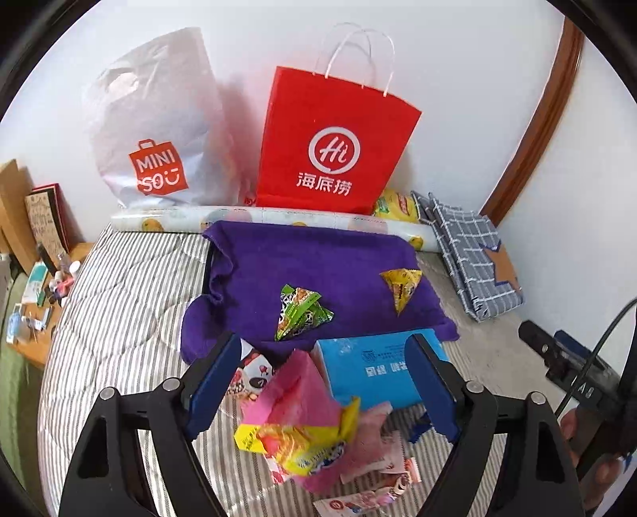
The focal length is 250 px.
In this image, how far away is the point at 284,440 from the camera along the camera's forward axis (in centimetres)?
14.0

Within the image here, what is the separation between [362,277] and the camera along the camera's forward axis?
1.302ft

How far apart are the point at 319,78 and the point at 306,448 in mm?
418

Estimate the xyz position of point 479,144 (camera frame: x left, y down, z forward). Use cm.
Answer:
(-41.6, -33.7, 48.9)

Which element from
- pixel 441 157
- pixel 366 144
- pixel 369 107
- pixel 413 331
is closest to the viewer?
pixel 413 331

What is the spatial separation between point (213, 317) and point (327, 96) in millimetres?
340

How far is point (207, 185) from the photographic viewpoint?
1.119 feet

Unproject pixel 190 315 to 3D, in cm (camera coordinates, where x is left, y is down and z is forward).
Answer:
(13.9, 4.8, 22.8)

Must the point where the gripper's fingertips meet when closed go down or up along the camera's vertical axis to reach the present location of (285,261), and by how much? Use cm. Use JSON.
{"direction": "up", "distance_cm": 4.9}

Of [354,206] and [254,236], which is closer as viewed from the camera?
[254,236]

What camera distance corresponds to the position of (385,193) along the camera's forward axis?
1.762 ft

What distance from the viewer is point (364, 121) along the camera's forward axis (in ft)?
1.08

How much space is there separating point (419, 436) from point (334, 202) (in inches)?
15.76

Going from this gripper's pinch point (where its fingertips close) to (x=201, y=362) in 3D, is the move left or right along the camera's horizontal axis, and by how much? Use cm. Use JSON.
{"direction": "left", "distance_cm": 4.6}

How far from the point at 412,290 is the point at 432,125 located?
15.40 inches

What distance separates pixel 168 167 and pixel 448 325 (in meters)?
0.49

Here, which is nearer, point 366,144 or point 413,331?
point 413,331

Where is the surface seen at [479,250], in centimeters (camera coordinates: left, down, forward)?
(-38.6, -5.0, 51.8)

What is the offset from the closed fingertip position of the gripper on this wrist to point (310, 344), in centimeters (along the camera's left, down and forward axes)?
(1.3, 4.4, 12.3)

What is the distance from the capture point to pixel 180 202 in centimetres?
33.9

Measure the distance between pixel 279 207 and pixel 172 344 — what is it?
11.65 inches

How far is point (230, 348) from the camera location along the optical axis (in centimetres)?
9.5

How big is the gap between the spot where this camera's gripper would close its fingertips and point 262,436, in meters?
0.10

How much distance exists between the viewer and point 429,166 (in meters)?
0.54

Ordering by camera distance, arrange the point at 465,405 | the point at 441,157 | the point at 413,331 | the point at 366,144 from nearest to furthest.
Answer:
the point at 465,405
the point at 413,331
the point at 366,144
the point at 441,157

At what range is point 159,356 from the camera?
221mm

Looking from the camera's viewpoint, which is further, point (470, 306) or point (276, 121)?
point (470, 306)
